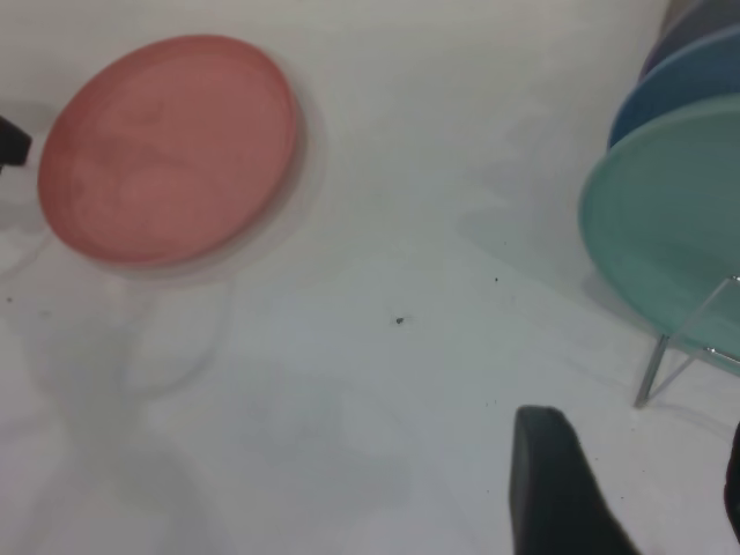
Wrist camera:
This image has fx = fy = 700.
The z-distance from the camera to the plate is 524 millimeters.
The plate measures 197 millimeters across.
